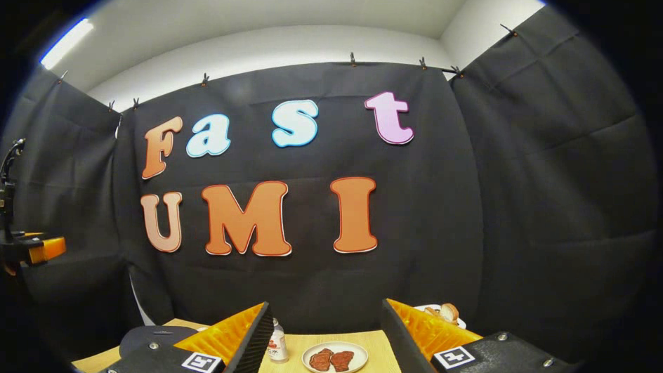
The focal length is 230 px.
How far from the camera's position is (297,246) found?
784 mm

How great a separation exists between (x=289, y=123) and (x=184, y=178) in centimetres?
52.5

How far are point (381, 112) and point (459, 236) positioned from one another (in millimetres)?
663

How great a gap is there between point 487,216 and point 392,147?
53.5 centimetres

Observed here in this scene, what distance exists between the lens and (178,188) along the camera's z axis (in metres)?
0.816

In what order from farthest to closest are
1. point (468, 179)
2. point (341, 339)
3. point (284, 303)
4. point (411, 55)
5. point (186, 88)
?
point (411, 55)
point (186, 88)
point (468, 179)
point (284, 303)
point (341, 339)

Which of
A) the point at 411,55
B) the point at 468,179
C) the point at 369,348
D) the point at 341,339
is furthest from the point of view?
the point at 411,55

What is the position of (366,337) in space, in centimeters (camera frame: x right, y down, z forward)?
(13.8, 61.4, 63.2)

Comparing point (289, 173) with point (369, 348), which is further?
point (289, 173)

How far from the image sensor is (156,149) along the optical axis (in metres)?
0.854

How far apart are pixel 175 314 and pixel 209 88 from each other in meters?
1.425

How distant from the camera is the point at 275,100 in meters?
0.893

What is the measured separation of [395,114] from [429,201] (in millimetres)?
436

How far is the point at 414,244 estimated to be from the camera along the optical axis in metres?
0.793

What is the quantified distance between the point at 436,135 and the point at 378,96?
313 mm

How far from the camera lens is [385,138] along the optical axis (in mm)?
866

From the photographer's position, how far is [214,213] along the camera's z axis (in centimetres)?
78.7

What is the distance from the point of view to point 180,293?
77.2 centimetres

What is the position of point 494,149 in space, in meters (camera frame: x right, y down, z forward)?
(0.714, -0.202, 0.786)

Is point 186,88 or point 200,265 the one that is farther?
point 186,88

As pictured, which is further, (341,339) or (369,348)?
(341,339)

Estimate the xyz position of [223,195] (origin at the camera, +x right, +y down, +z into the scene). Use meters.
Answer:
(-0.417, 0.034, 0.799)

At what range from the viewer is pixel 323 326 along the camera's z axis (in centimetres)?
73.4
